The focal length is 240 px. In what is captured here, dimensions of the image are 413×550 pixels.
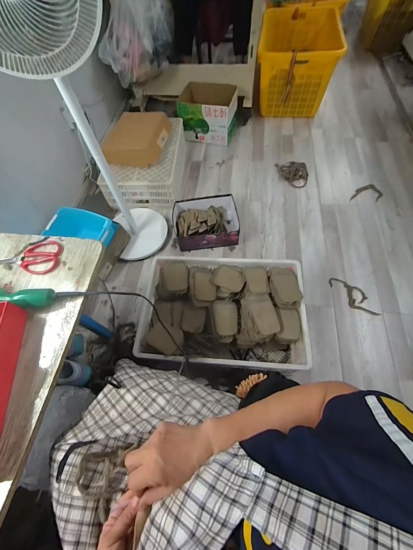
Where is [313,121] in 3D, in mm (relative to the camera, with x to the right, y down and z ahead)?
(831, -1186, 1844)

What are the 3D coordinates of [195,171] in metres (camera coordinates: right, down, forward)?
(-0.075, -0.702, 1.616)

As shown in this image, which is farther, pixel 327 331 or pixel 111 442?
pixel 327 331

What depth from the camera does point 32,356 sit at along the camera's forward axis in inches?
20.53

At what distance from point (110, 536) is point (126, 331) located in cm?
81.0

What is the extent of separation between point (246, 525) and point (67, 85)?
3.354 ft

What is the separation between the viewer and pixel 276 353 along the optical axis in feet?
3.225

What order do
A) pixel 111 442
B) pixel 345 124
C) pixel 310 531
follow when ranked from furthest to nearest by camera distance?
1. pixel 345 124
2. pixel 111 442
3. pixel 310 531

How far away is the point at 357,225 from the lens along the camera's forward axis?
1.284 metres

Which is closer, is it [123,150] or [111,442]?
[111,442]

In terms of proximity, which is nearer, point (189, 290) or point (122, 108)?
point (189, 290)

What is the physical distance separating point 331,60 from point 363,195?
3.033 ft

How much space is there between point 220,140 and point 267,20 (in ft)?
4.192

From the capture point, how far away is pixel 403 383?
92.0cm

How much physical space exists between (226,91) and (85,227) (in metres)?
1.392

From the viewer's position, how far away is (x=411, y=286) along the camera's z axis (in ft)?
3.592

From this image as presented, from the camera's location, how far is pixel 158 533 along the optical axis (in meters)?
0.255

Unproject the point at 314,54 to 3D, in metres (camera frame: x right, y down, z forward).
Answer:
(0.695, -1.422, 1.537)

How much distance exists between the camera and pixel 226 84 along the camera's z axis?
168.6 centimetres

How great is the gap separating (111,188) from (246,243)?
2.310ft

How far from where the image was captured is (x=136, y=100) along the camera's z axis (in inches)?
73.95

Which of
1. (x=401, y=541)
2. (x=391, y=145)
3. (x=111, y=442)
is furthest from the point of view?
(x=391, y=145)

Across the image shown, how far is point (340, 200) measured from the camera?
138.9 cm
